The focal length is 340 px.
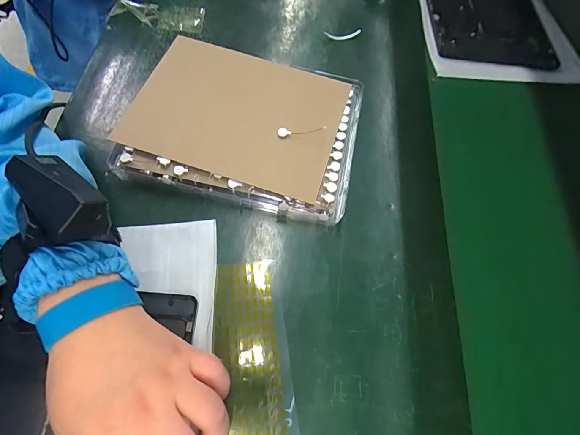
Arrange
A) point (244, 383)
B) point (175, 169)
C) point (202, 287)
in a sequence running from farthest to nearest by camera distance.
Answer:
point (175, 169) → point (202, 287) → point (244, 383)

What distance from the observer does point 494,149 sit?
0.526m

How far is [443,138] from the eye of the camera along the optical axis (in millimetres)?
534

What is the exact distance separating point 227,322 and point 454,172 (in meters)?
0.482

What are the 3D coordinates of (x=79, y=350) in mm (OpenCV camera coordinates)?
(-125, 79, 194)

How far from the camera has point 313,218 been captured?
0.305m

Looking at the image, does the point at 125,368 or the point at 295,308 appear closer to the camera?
the point at 125,368

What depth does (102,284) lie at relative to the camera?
21.5 cm

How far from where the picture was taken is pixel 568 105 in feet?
1.450

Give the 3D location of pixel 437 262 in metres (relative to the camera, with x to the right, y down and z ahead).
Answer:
(0.126, 0.039, 0.299)

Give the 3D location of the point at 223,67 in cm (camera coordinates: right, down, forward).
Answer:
(-7.1, -15.9, 35.5)

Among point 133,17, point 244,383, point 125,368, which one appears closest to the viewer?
point 125,368

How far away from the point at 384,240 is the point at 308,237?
69 mm

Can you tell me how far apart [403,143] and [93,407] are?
344 mm

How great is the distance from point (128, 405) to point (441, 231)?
10.74 inches

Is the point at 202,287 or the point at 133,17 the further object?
the point at 133,17

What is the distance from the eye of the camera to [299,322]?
0.275m

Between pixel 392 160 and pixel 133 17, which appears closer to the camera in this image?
pixel 392 160

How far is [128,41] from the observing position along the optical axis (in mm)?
400

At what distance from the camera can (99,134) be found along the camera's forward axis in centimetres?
35.0

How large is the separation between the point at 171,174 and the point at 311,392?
21.7cm

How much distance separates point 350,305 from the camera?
0.941ft

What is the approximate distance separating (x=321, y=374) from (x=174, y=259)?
0.151m
